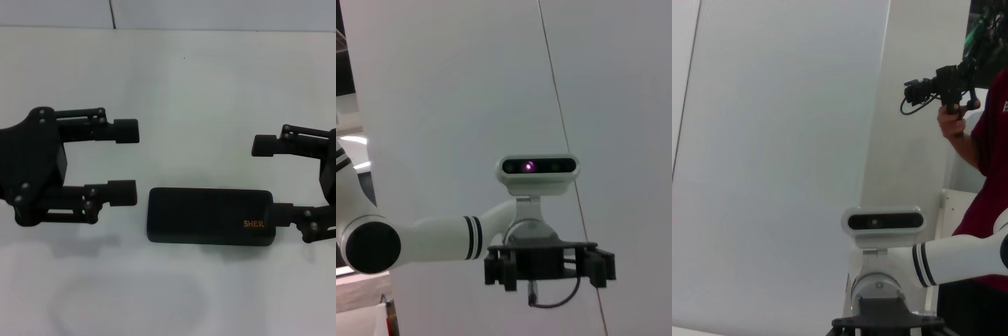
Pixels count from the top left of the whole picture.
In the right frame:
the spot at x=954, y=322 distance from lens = 1.14 meters.
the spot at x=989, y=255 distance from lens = 0.51 meters.
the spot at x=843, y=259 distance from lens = 0.87 meters.
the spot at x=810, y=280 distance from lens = 0.87 meters.
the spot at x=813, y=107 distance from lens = 0.87 meters.
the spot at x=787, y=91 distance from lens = 0.88 meters.
